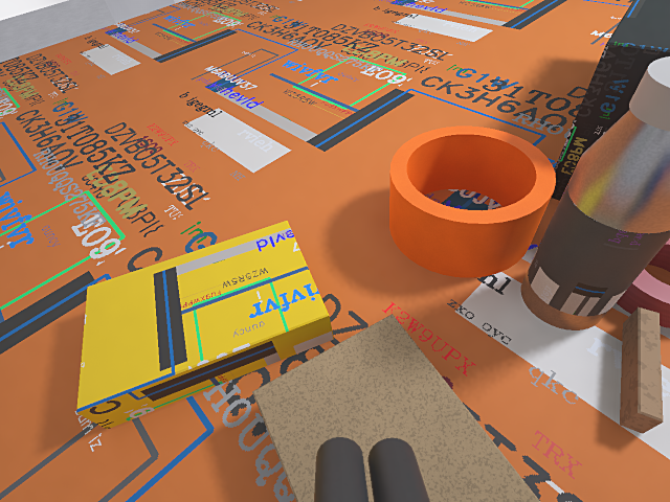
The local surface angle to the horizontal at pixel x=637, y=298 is 90°.
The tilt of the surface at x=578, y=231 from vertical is 0°.
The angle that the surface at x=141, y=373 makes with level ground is 0°.
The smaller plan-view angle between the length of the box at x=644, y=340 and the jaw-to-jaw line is 63°.
